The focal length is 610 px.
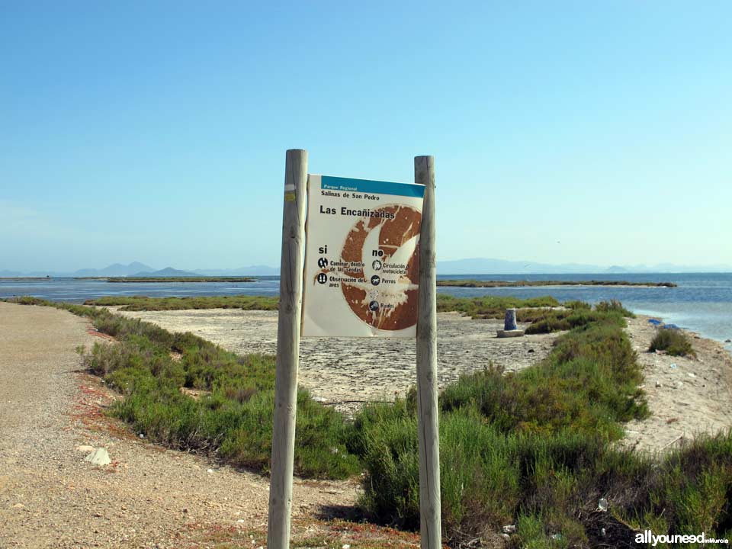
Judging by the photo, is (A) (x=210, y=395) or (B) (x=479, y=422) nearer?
(B) (x=479, y=422)

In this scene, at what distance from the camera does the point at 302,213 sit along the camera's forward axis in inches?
144

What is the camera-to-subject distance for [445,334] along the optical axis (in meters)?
24.6

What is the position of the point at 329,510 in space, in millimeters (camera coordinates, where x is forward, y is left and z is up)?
(5648, 345, -2199)

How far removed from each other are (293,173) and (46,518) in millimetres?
3336

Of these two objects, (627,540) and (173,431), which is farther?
(173,431)

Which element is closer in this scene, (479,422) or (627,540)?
(627,540)

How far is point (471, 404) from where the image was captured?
795 cm

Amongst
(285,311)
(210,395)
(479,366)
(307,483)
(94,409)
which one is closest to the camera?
(285,311)

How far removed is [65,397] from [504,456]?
20.9ft

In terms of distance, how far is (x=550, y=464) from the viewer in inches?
220

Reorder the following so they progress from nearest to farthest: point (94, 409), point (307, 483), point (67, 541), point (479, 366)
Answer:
point (67, 541) < point (307, 483) < point (94, 409) < point (479, 366)

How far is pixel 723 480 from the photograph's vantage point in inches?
184

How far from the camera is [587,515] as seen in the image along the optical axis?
4.86 metres

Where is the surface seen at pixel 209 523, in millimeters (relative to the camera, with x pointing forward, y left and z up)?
(4969, 1285, -2041)

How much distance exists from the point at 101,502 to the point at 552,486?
3.81 meters

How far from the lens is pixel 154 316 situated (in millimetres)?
34156

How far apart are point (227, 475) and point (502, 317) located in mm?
28165

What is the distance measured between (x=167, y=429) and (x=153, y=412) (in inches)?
21.5

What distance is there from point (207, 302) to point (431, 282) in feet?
146

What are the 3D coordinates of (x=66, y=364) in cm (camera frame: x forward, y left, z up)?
(1127, 556, -168)

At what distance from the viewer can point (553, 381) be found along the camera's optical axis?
986 centimetres

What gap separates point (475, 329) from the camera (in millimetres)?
26625
